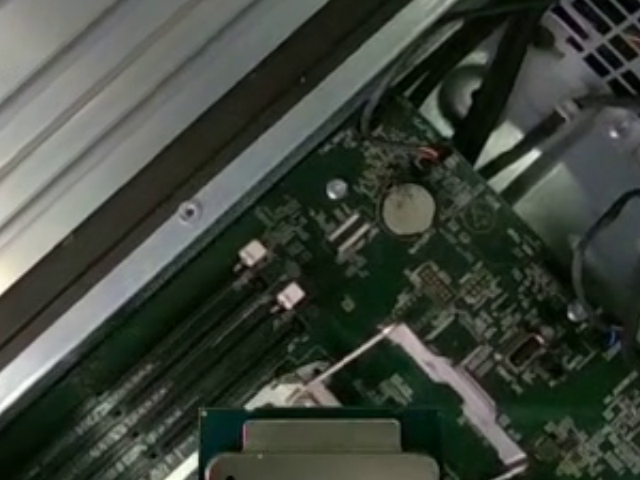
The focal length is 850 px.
Tell me the distance between the spot at pixel (634, 359) and the spot at pixel (581, 385). (Unit: m) Leave out the unit. 0.023
Is the spot at pixel (634, 359) less than 0.66 meters from the camera? Yes
How far are the spot at pixel (600, 24) and the spot at pixel (212, 248) from each other? (Unit: m) Leave out the unit. 0.164
